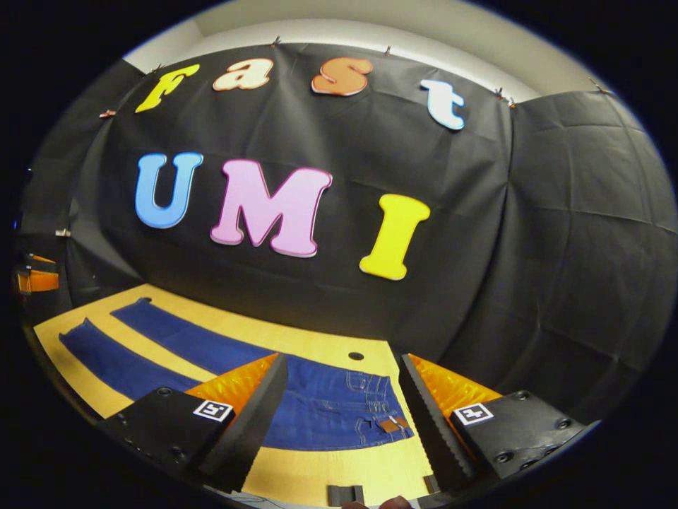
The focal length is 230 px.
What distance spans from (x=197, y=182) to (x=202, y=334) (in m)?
0.578

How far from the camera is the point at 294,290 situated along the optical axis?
742 millimetres

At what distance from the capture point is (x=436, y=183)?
66.1 cm

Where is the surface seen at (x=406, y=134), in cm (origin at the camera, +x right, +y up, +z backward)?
(22.5, 45.6, -63.6)

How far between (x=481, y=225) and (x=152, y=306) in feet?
4.166

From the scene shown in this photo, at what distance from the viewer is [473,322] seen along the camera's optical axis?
26.44 inches

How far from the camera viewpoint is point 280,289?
74.1 centimetres

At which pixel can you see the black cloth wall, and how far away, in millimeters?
(520, 247), 562 millimeters

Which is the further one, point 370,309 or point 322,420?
point 370,309

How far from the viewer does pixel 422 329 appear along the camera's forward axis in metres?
0.751

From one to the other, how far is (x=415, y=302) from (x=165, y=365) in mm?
821

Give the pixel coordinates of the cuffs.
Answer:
(81,333)

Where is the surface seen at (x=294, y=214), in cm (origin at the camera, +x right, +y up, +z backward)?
(-14.1, 14.3, -69.0)

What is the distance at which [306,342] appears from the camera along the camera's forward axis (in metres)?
0.700

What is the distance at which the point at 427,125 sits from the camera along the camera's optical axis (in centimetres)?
62.7

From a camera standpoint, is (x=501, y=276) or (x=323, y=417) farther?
(x=501, y=276)

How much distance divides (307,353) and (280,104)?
0.963 m

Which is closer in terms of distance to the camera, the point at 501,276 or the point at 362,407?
the point at 362,407

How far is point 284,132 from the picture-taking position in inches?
25.34
